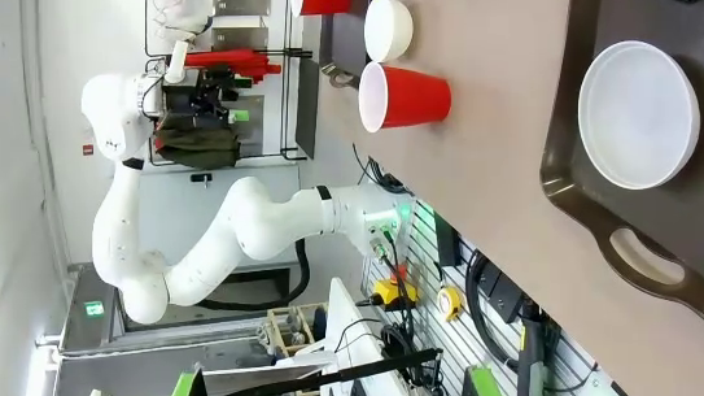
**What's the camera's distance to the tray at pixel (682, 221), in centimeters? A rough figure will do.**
about 30 cm

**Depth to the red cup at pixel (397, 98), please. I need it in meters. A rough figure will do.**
about 0.58 m

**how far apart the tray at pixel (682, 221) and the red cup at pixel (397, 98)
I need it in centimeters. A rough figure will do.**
about 38 cm

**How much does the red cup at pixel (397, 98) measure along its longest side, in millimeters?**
about 129 mm

